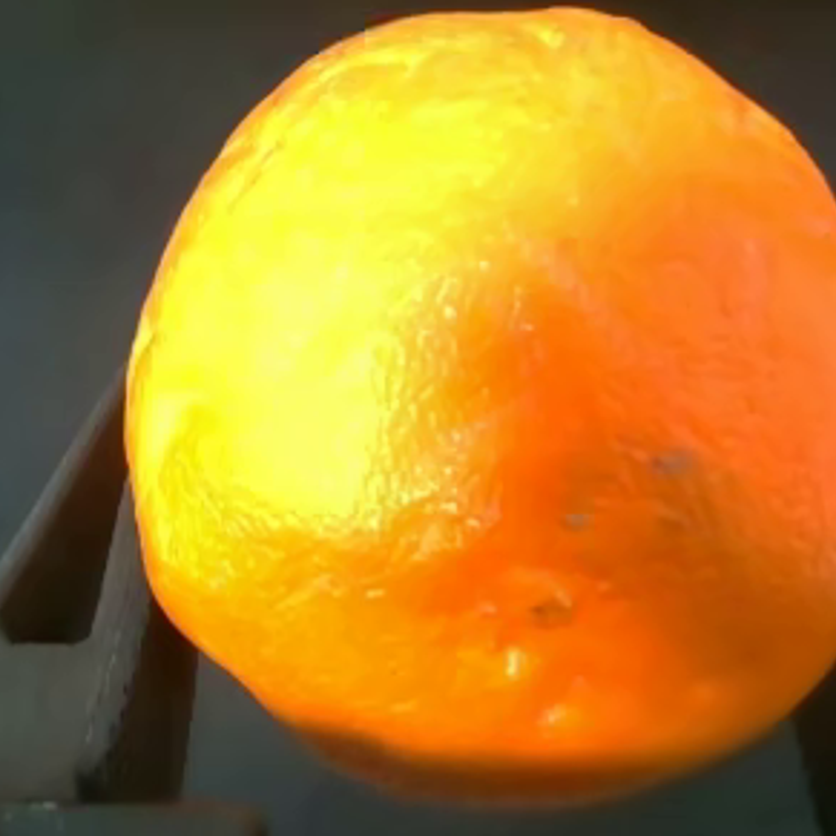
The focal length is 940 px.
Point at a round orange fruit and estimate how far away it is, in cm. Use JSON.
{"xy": [518, 397], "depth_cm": 6.1}
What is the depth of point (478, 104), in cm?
6.8
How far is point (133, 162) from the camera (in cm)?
19.2
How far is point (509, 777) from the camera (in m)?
0.069
